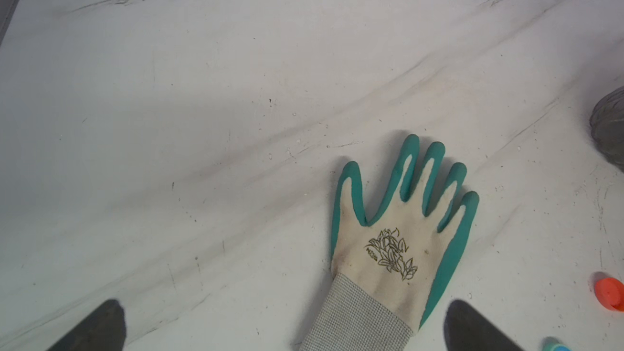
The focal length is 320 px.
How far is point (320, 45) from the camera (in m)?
0.390
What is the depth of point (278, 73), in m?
0.368
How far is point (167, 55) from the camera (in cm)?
36.7
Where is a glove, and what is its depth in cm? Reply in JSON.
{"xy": [396, 254], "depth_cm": 28.6}
